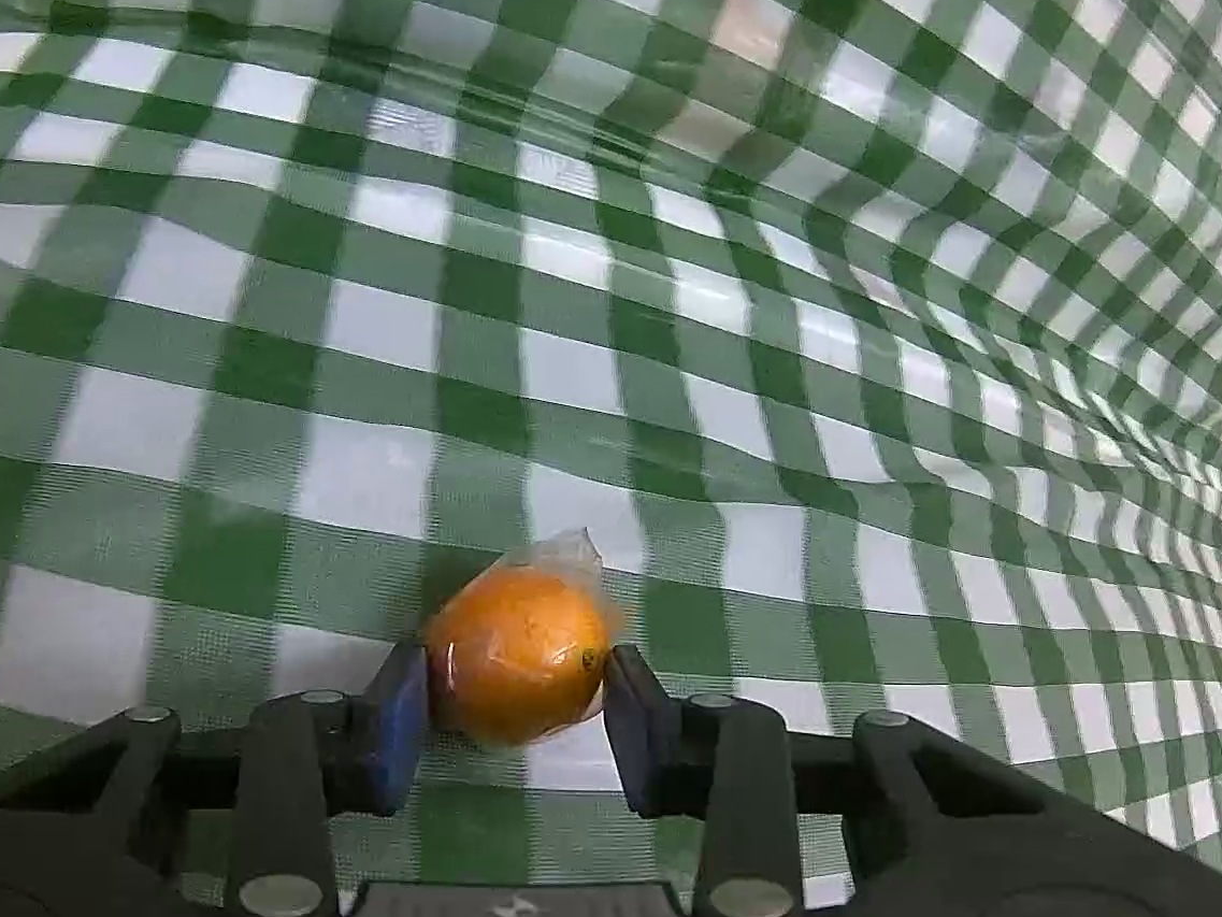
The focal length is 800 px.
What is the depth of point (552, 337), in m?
0.261
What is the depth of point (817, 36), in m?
0.304
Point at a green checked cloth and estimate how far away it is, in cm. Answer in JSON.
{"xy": [861, 191], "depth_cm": 36.1}
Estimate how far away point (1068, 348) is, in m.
0.454
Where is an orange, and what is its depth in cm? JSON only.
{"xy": [520, 643], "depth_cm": 14.6}
